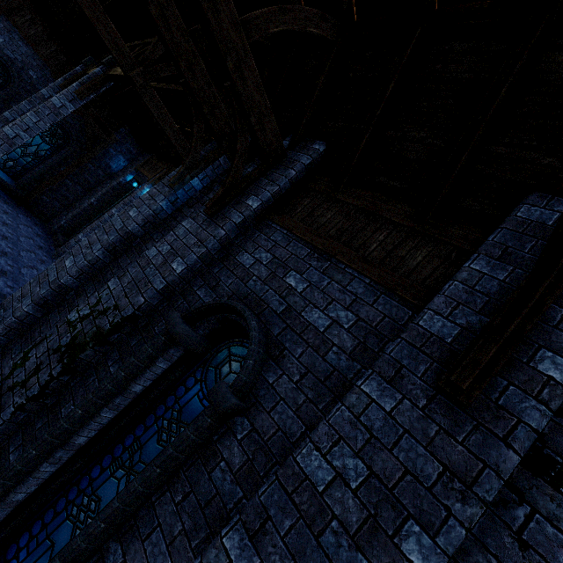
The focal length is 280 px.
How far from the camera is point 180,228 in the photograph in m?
4.65

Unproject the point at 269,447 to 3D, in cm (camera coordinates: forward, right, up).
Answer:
(254, -11, -150)

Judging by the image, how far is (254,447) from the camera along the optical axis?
2.59m

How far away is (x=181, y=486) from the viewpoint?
2607 mm

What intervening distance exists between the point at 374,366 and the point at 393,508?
0.93 m

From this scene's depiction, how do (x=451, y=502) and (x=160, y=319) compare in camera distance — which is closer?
(x=451, y=502)

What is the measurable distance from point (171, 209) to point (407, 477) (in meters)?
5.57

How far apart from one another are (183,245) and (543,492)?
4.50 meters

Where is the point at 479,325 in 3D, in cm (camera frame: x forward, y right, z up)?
(226, 159, -35)

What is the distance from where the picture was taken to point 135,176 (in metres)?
15.8

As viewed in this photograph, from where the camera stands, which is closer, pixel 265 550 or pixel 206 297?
pixel 265 550

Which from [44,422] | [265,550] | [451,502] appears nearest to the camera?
[451,502]

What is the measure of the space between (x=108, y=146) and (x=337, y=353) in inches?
736

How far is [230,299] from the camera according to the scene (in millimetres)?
3744

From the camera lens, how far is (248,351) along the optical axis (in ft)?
9.42

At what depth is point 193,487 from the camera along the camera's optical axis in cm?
257

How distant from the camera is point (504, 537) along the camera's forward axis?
5.83ft

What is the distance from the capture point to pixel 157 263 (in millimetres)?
4309

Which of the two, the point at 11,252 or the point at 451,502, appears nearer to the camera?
the point at 451,502

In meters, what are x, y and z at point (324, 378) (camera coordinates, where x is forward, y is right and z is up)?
(2.73, 0.41, -0.94)

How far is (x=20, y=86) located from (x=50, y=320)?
49.9 ft

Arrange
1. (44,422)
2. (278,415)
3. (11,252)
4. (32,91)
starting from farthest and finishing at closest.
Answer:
(32,91)
(11,252)
(44,422)
(278,415)

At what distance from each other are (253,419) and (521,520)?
2.04 m
